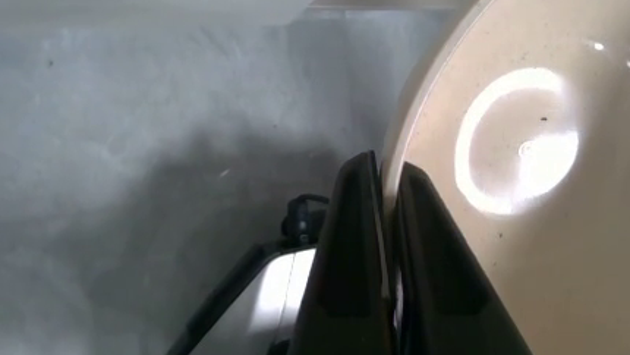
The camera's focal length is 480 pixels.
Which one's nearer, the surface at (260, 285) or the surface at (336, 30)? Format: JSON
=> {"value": "surface at (260, 285)"}
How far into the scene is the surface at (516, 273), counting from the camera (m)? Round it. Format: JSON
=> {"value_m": 0.17}
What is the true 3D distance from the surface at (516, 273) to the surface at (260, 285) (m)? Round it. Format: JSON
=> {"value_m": 0.38}
